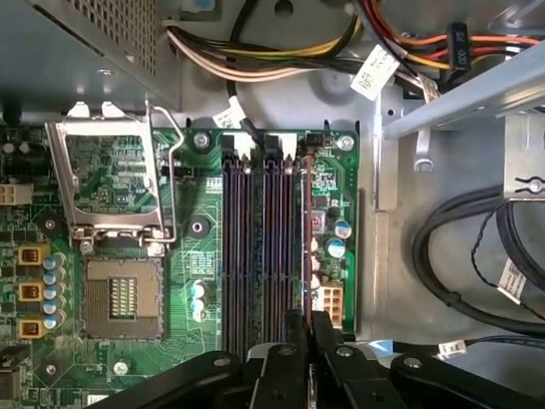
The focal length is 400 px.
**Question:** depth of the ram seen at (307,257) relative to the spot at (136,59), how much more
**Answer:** 4.7 centimeters

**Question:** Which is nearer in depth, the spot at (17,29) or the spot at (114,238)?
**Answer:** The spot at (17,29)

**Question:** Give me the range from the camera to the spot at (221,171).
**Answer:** 20.0 centimeters

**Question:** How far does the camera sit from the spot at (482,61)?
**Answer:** 18.4 centimeters

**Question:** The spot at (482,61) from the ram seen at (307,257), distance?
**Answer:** 12.5 centimeters

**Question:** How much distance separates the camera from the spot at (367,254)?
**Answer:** 21.2 centimeters

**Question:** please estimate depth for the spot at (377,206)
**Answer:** 20.6 centimeters

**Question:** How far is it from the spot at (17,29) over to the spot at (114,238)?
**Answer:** 11.9 centimeters

